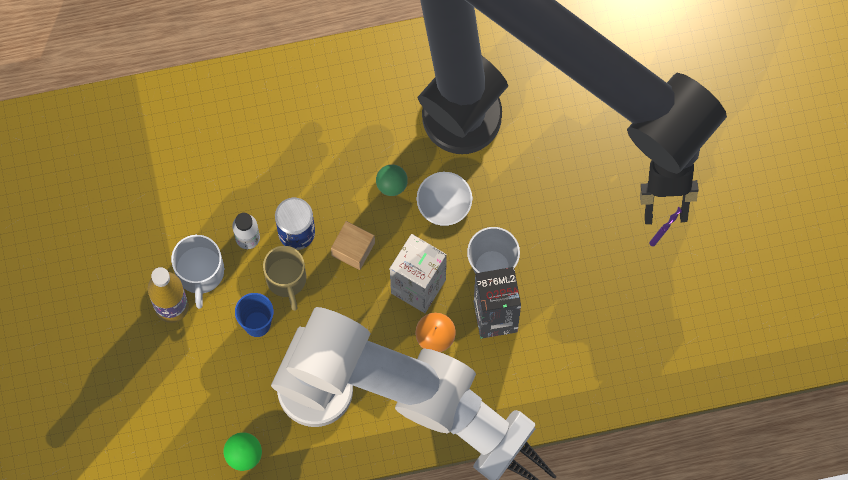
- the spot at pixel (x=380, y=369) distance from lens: 4.9 m
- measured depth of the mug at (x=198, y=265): 5.3 m
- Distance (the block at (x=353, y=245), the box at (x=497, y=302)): 0.3 m
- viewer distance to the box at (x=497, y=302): 5.1 m
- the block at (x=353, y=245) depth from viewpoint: 5.3 m
